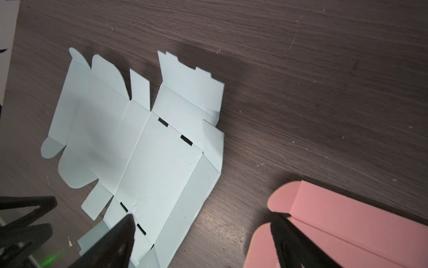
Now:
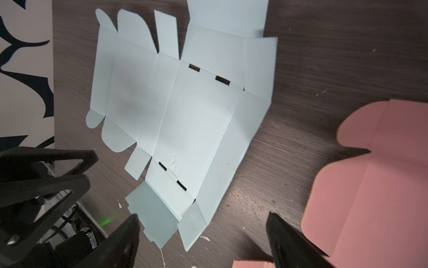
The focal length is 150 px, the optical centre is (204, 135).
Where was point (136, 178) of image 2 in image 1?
[94, 218]
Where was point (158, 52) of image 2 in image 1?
[130, 99]
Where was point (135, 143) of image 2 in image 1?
[97, 179]
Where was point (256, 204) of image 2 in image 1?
[209, 251]
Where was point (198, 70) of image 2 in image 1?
[167, 125]
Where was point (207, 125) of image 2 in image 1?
[171, 174]
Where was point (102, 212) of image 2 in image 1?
[46, 250]
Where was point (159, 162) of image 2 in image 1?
[121, 202]
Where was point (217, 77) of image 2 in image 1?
[182, 136]
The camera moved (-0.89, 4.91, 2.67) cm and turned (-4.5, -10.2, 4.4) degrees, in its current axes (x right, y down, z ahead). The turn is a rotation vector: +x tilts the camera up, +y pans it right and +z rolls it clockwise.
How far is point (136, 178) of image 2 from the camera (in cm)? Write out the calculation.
Same point in image 1: (94, 218)
Lens distortion: small, but non-square pixels can throw off triangulation
Depth ≈ 25.1 cm
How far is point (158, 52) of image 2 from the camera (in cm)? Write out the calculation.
Same point in image 1: (130, 99)
Lens distortion: small, but non-square pixels can throw off triangulation
Depth ≈ 22.1 cm
